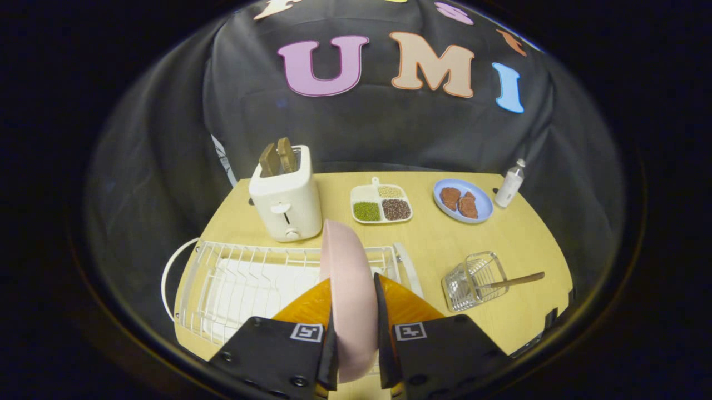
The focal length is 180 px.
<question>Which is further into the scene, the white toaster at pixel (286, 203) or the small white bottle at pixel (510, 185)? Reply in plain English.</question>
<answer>Of the pair the white toaster at pixel (286, 203) and the small white bottle at pixel (510, 185), the one farther out is the small white bottle.</answer>
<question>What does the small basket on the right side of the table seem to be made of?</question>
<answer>It seems to be made of metal wire.</answer>
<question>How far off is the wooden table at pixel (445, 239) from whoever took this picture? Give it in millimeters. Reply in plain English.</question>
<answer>In this image, the depth of the wooden table at pixel (445, 239) is roughly 413 millimetres.</answer>
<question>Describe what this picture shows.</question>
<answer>A gripper holds a pink rounded object over a light wooden table with a white toaster, a dish rack, a divided dish of small grains or beans, a blue plate of brown food, a bottle and a wire basket, in front of a black cloth with colorful letters.</answer>
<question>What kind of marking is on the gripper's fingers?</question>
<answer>Each finger has a black-and-white square marker on it.</answer>
